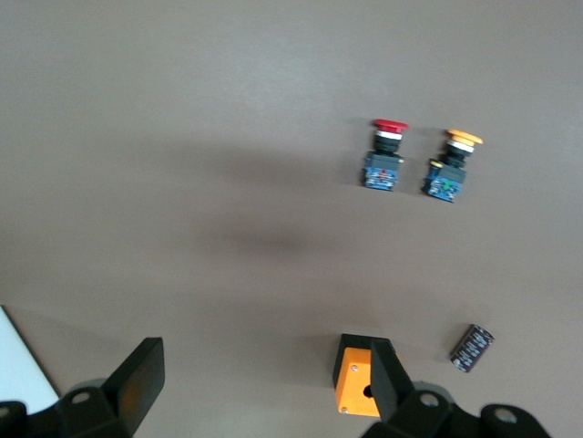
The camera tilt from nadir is 17 deg.
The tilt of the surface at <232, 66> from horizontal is 0 deg.
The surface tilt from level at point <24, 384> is 87 deg.
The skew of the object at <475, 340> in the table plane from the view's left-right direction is 58 deg.
